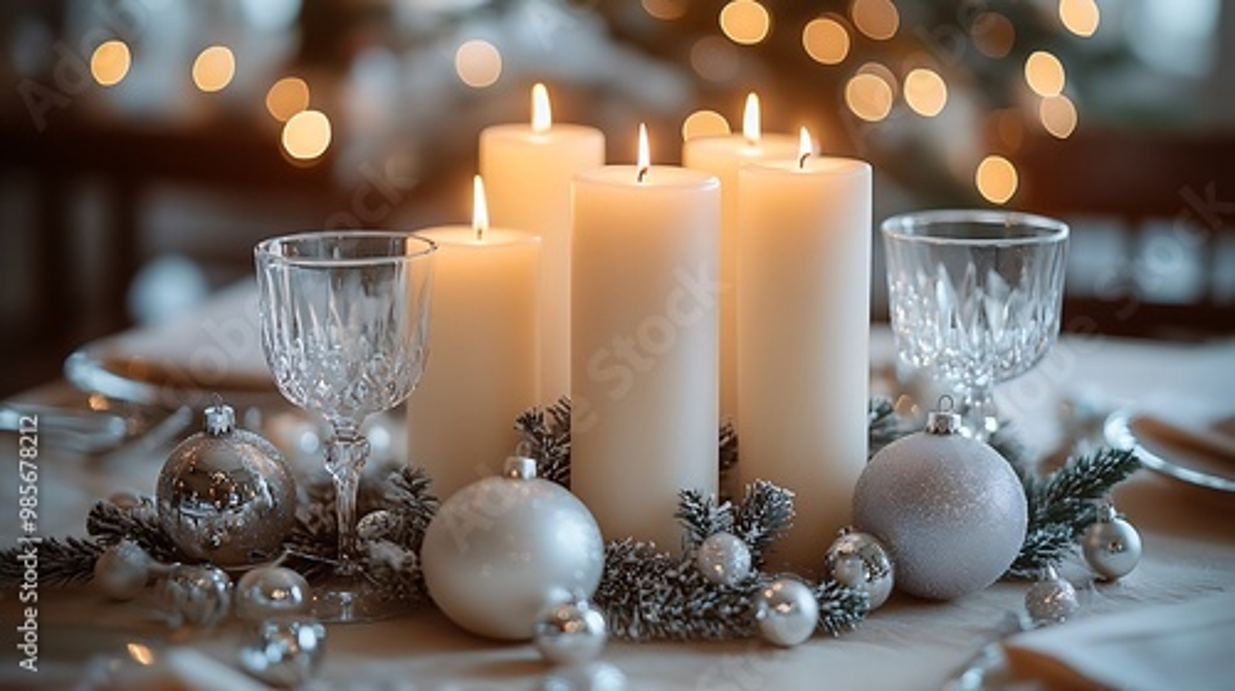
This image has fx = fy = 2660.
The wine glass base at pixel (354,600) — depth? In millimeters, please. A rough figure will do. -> 1177 millimeters.
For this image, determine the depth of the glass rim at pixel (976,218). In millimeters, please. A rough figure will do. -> 1302 millimeters.
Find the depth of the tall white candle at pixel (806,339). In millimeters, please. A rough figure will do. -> 1206 millimeters.
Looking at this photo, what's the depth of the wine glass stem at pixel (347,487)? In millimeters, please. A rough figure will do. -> 1191 millimeters.
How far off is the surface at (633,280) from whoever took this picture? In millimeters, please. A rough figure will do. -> 1170 millimeters.
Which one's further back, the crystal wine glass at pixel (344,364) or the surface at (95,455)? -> The surface at (95,455).
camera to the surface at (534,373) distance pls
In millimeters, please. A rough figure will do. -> 1245 millimeters.
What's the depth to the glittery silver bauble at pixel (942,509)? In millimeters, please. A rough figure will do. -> 1173 millimeters.
